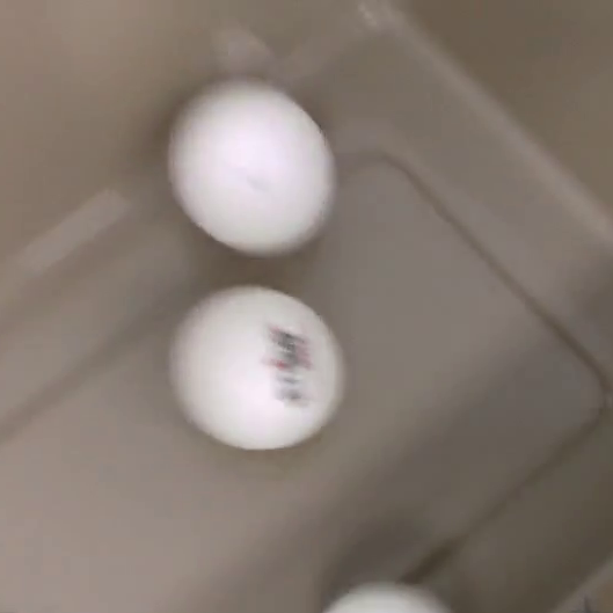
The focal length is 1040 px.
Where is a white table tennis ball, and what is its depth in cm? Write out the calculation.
Location: (257, 360)
Endpoints: (172, 367), (341, 367)
Size in pixels = 341 - 172 = 169 px
Physical size: about 4.0 cm
Distance from the camera = focal length * physical size / size in pixels = 1040 * 4.0 / 169 = 24.6 cm
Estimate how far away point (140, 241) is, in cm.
28.5
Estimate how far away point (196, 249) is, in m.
0.285
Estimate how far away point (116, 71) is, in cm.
24.8
